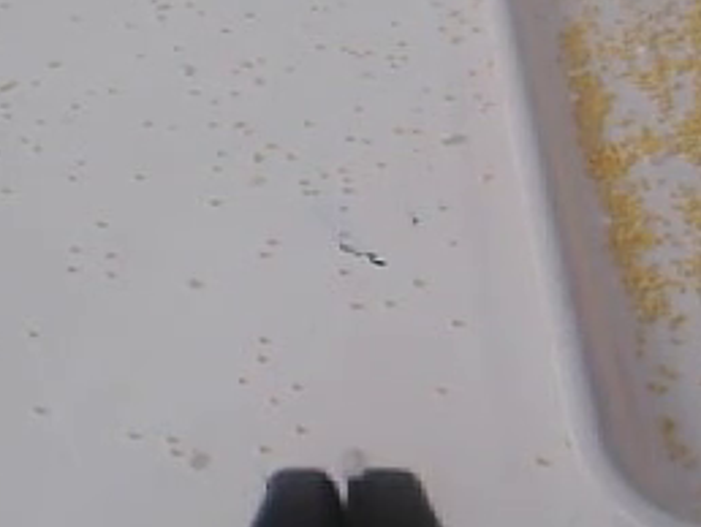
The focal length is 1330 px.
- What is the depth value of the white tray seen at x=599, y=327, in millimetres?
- 299 millimetres
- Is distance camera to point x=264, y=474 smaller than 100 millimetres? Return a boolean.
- false
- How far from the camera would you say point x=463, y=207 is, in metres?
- 0.334 metres
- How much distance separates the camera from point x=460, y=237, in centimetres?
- 32.8 centimetres
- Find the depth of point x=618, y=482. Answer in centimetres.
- 26.6 centimetres
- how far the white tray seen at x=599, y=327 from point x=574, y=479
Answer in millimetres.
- 39 millimetres
